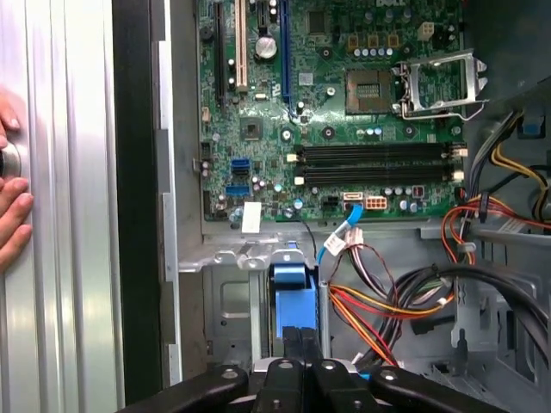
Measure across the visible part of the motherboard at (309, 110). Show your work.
Real span ≈ 23.3 cm
Edges: (200, 111), (459, 109)
Span in pixels = sqrt((459 - 200)^2 + (111 - 109)^2) = 259 px
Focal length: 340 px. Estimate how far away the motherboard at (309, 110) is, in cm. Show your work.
Depth = focal length * real span / span in pixels = 340 * 23.3 / 259 = 30.6 cm
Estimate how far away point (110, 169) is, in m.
0.340
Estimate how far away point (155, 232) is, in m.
0.164
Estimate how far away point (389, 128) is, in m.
0.314
